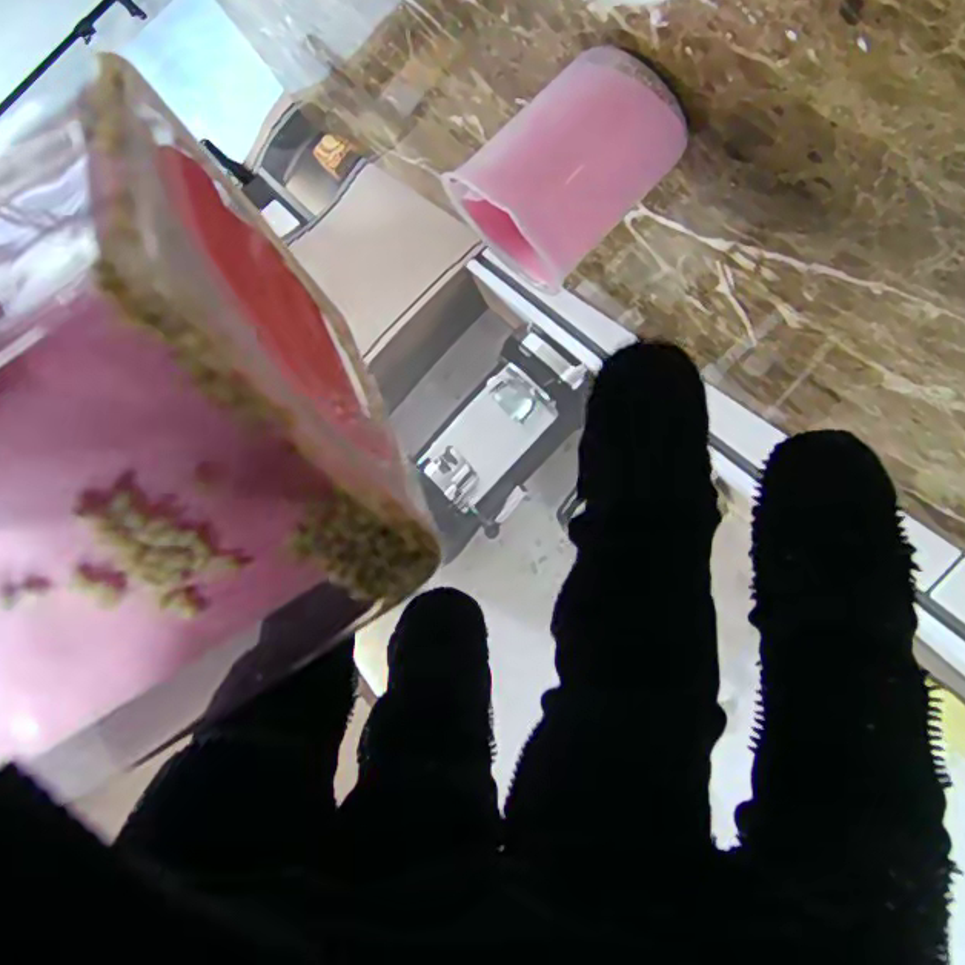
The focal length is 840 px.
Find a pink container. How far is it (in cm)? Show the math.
Pixel: (590, 145)
Edge pixels: (487, 243), (659, 80)
Apparent size = sqrt((659 - 487)**2 + (243 - 80)**2) = 237 px
Actual size ~ 9.1 cm
Depth = focal length * actual size / apparent size = 840 * 9.1 / 237 = 32.3 cm
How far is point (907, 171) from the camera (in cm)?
24.5
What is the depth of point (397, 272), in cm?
88.6
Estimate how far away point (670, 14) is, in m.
0.27
